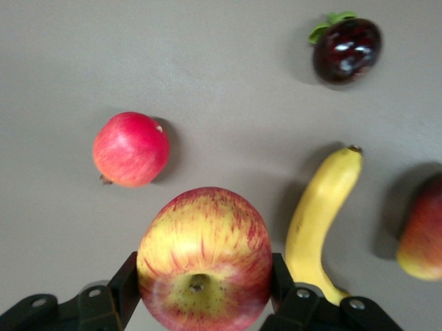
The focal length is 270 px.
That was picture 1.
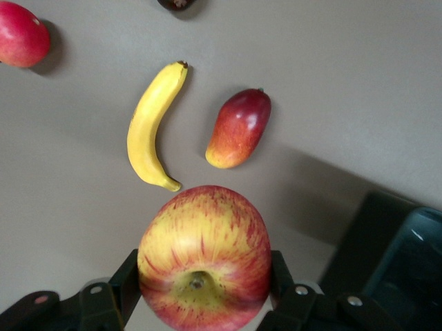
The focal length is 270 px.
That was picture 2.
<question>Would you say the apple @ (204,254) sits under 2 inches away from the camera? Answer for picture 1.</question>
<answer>no</answer>
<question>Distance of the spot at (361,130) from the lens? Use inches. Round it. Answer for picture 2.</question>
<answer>15 inches</answer>
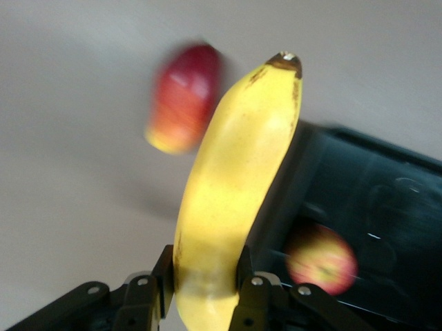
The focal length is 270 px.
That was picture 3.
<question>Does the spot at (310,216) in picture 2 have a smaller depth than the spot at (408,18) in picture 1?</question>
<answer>no</answer>
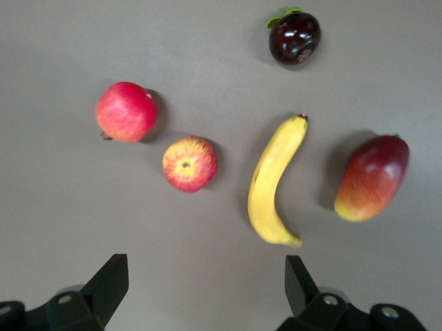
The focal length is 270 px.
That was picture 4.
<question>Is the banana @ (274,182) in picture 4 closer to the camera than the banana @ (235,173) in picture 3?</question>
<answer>no</answer>
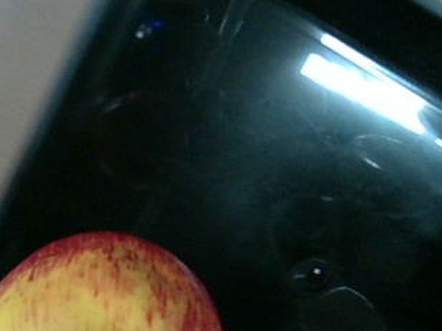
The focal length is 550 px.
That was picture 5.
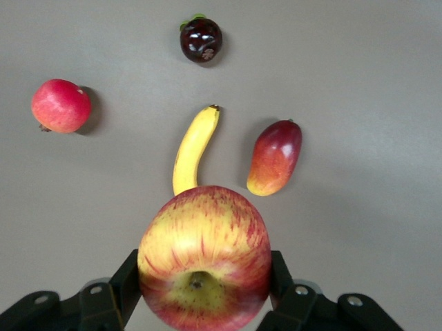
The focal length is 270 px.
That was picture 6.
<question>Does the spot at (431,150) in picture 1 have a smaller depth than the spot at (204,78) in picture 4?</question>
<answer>yes</answer>
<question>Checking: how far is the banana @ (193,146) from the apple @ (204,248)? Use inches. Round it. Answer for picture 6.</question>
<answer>12 inches</answer>
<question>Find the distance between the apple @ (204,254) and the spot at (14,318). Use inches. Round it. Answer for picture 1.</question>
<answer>3 inches</answer>
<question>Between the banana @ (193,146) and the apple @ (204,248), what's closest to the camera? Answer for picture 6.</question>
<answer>the apple</answer>
